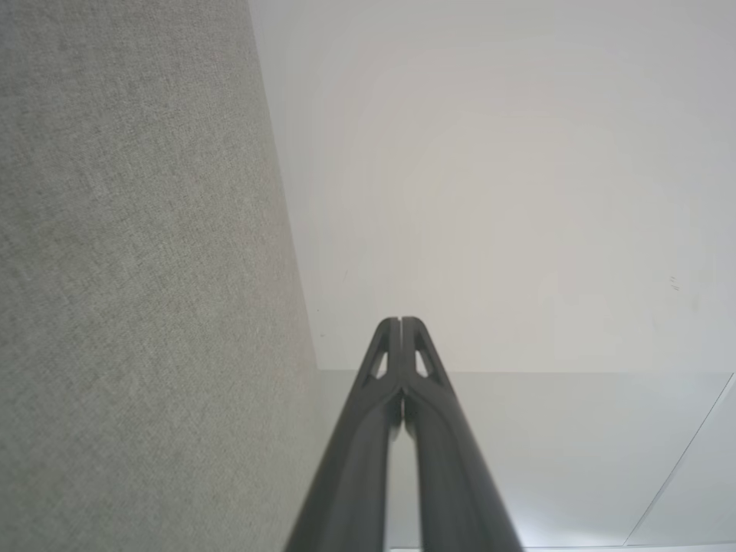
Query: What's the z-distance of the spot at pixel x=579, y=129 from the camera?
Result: 467 mm
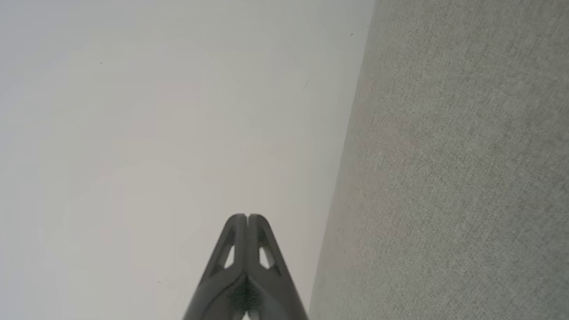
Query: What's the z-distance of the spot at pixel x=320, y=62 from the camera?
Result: 578 mm
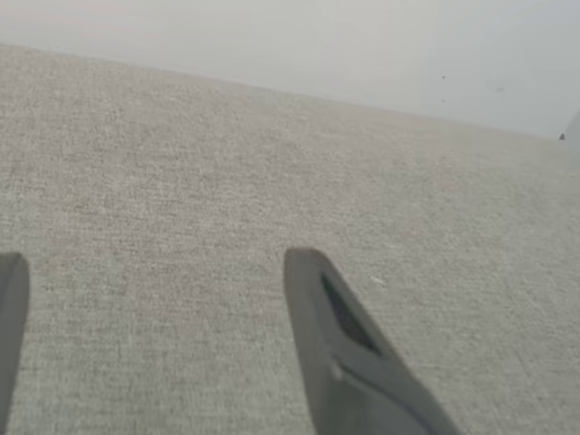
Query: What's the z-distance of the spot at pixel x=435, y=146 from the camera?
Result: 333 mm
